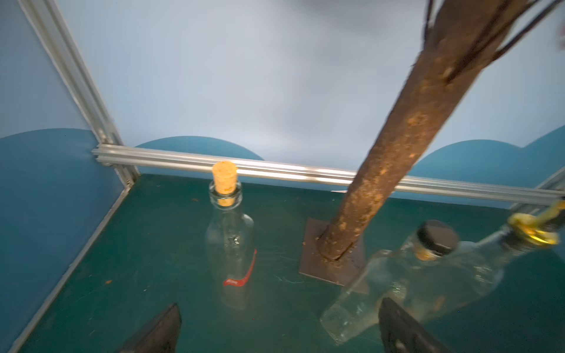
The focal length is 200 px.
how far is the hand from the brown tree trunk at the finger tips Answer: 21.9 centimeters
